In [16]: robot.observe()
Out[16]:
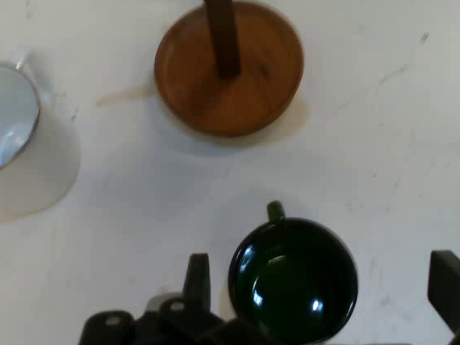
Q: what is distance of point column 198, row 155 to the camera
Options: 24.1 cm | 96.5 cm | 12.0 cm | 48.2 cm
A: 48.2 cm
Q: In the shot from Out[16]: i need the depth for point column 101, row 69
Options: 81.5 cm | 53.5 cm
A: 53.5 cm
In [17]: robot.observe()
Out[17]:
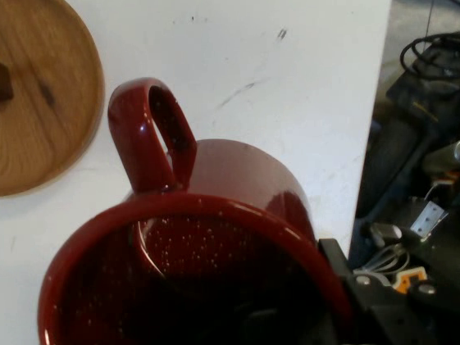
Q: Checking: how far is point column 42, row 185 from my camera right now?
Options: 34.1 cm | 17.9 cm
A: 34.1 cm
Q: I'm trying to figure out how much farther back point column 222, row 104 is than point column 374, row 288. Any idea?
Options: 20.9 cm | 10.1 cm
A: 20.9 cm
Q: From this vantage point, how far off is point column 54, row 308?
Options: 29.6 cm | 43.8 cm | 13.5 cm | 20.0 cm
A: 13.5 cm
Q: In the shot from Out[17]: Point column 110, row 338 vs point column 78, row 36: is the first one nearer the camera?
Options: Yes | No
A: Yes
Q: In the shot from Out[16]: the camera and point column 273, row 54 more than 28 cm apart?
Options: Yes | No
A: Yes
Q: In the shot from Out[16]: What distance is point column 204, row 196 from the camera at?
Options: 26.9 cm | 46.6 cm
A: 46.6 cm
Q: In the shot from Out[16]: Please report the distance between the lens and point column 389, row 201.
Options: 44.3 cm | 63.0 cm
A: 44.3 cm
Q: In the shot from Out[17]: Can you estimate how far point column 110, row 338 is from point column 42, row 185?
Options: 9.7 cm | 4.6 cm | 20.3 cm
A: 20.3 cm
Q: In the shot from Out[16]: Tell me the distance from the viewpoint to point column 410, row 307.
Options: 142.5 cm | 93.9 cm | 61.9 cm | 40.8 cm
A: 40.8 cm
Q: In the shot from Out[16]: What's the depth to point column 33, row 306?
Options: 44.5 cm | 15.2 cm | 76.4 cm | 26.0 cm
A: 44.5 cm
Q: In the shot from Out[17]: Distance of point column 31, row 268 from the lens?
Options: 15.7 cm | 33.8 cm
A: 33.8 cm
